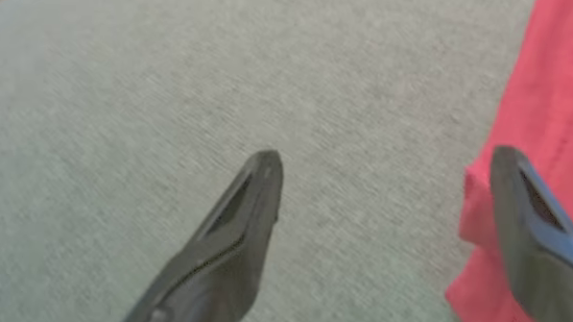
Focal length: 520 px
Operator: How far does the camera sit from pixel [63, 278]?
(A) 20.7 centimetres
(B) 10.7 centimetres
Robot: A
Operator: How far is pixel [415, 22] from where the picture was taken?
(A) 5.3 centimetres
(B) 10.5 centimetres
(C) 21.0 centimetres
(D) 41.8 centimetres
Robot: C
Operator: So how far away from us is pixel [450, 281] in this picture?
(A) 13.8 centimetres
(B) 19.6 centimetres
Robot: A
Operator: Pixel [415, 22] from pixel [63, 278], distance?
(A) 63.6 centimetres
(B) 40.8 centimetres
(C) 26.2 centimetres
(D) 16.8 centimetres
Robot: D
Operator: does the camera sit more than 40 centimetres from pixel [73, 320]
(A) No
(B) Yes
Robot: A
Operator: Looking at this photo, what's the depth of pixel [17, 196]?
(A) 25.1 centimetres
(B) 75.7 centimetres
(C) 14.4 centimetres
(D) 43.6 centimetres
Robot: A
